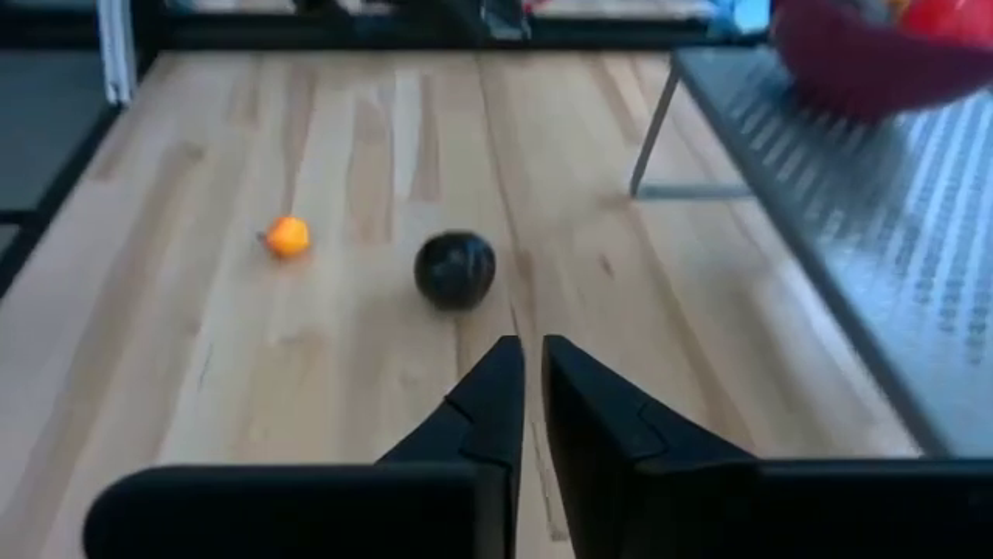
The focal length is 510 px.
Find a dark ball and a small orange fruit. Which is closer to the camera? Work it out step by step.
Dark ball: at (456, 258), depth ≈ 34.2 cm
Small orange fruit: at (287, 238), depth ≈ 39.1 cm
Compare the depths: 34.2 < 39.1
Answer: dark ball
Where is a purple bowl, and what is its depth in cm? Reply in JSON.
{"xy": [871, 70], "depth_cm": 27.5}
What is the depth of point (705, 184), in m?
0.50
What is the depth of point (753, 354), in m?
0.37
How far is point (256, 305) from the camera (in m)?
0.37
